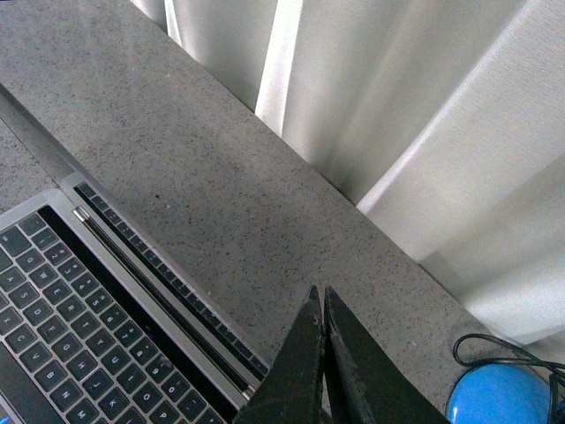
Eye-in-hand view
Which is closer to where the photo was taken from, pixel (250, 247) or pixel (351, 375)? The nearer one is pixel (351, 375).
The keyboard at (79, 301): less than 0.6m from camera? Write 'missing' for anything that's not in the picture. yes
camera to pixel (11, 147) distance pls I'd say 0.343m.
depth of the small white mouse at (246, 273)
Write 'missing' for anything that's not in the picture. missing
